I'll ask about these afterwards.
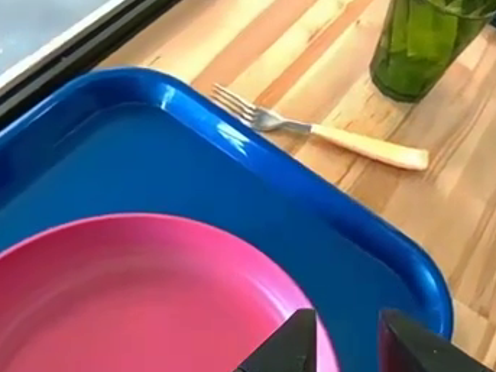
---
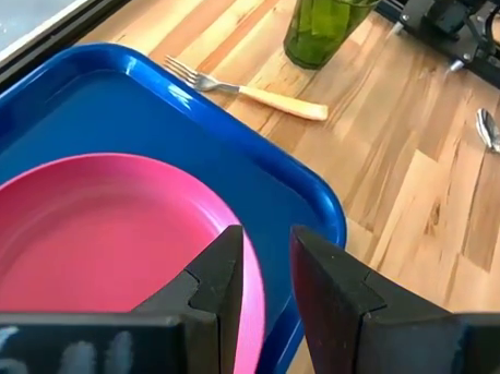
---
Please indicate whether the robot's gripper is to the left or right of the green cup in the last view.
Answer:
Left.
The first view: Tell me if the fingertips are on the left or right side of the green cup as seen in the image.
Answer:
Left.
